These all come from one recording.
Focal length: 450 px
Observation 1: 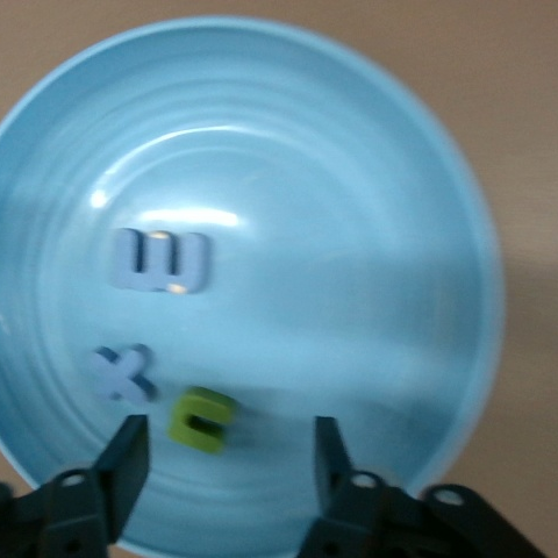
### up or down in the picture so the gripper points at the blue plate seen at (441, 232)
up

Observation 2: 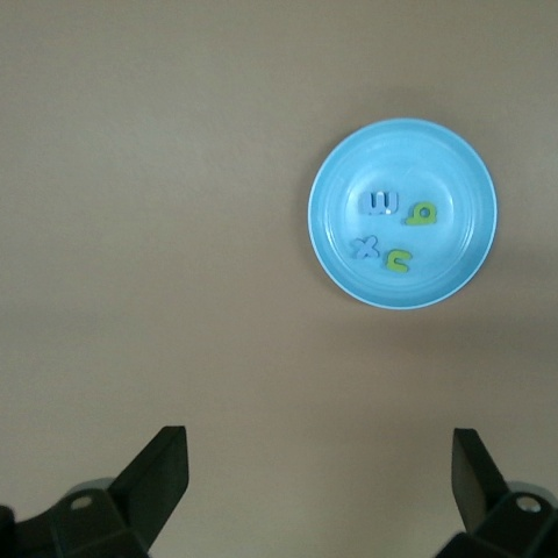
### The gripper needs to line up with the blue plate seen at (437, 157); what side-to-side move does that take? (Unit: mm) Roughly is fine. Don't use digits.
right: one hundred six millimetres

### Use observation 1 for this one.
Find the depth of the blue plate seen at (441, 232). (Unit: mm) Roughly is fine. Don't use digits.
one hundred fifty-eight millimetres

